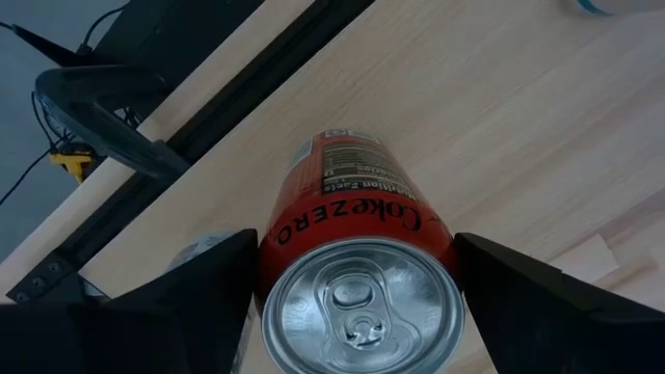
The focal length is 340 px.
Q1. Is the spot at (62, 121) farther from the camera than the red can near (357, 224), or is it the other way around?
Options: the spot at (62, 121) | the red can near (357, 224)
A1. the spot at (62, 121)

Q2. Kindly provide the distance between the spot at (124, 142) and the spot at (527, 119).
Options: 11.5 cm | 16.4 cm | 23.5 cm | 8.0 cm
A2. 23.5 cm

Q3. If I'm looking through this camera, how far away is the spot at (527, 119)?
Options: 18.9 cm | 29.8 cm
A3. 18.9 cm

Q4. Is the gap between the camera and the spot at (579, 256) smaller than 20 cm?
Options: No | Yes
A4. No

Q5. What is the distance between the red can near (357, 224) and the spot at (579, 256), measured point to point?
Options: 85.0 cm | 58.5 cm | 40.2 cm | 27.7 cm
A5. 27.7 cm

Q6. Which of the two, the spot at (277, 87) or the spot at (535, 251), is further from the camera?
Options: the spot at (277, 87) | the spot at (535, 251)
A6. the spot at (535, 251)

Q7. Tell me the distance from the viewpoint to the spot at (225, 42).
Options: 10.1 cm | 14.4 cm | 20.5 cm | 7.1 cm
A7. 20.5 cm

